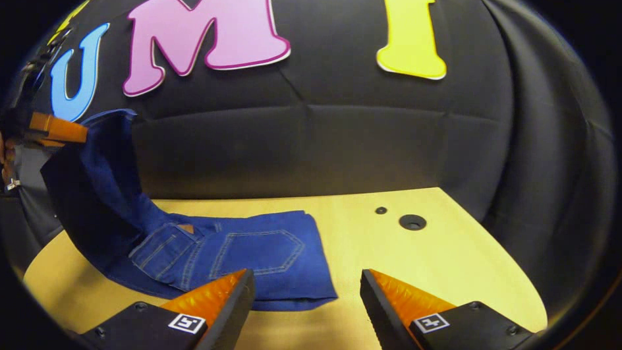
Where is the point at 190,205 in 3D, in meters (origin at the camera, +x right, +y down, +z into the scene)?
(-0.313, 0.089, 0.476)

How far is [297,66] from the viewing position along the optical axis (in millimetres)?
318

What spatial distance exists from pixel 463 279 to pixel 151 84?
663 millimetres

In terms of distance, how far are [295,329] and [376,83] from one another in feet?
1.434

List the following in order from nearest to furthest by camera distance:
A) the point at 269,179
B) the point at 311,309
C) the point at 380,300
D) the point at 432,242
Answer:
the point at 380,300 → the point at 311,309 → the point at 432,242 → the point at 269,179

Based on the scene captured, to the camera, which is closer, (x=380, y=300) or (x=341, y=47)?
(x=380, y=300)

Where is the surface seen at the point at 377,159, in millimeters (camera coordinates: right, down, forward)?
(140, -38, 424)

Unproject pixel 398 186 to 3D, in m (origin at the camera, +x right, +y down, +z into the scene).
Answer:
(0.208, 0.030, 0.465)

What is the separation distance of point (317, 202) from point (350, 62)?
1.080 feet

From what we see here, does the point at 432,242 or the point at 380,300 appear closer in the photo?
the point at 380,300

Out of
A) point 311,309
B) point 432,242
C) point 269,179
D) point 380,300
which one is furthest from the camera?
point 269,179

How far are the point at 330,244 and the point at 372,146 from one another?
230 mm

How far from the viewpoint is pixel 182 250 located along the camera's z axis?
0.261m

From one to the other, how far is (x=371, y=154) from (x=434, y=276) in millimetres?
287

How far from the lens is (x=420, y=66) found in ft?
1.018

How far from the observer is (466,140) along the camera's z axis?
0.390 m

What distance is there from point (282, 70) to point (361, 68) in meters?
0.138

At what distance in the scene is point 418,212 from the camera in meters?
0.381

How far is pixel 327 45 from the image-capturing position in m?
0.297

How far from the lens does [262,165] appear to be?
432 millimetres

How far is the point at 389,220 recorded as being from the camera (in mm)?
371

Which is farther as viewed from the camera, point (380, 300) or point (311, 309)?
point (311, 309)

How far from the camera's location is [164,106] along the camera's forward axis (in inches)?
13.18
